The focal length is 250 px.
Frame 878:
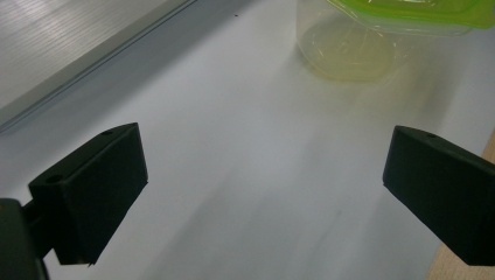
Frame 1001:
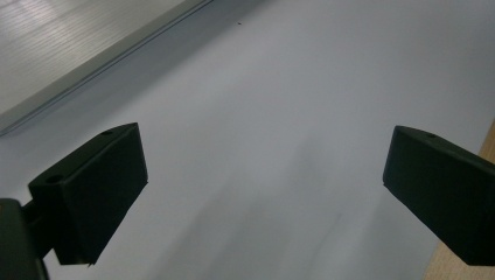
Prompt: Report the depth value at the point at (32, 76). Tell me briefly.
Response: The camera is 17.3 centimeters from the point at (32, 76).

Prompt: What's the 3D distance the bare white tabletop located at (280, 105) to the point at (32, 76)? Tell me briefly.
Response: Estimated: 17.2 centimeters.

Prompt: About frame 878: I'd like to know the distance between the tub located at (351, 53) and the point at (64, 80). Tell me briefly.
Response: Best guess: 20.6 centimeters.

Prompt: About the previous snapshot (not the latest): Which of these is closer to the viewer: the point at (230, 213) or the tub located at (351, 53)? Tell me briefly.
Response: Looks like the point at (230, 213).

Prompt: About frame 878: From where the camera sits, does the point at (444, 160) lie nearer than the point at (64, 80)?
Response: yep

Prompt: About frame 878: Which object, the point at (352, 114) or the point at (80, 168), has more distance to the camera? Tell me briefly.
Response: My answer is the point at (352, 114).

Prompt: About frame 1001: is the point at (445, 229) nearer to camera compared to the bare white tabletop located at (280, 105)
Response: yep

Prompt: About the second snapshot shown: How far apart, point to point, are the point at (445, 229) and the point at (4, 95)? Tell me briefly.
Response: Just about 24.1 centimeters.

